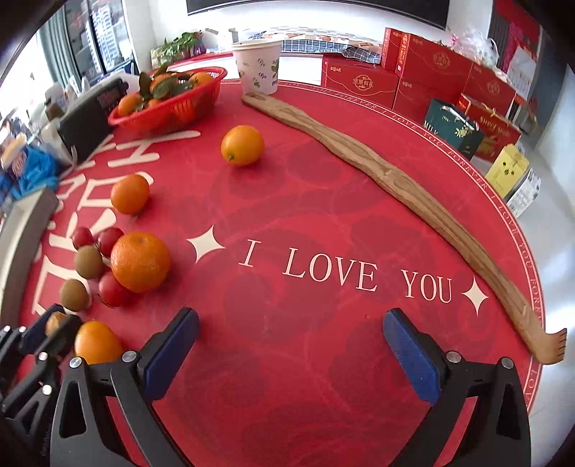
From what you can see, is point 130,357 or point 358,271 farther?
point 358,271

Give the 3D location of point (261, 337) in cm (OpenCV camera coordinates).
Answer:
(-1.5, 4.8, 10.9)

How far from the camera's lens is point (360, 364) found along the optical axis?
3.95 inches

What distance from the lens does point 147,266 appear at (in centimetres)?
10.3

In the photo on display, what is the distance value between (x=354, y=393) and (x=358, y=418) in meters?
0.015

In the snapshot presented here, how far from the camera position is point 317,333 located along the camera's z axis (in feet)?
0.360

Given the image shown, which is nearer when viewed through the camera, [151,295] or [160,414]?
[160,414]

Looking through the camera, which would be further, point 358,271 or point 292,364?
point 358,271

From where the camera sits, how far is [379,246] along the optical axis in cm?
13.6

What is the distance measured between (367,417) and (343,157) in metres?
0.188

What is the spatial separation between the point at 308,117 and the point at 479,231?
202 millimetres

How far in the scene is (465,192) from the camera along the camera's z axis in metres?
0.167

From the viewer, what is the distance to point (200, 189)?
0.539 ft

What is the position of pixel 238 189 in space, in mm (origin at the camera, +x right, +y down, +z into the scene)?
(-39, -43, 163)

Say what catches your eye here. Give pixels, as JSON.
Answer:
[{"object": "walnut", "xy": [55, 322]}]

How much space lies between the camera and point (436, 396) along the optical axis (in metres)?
0.050

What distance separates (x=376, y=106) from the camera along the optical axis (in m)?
0.251

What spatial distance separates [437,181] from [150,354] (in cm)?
24.5
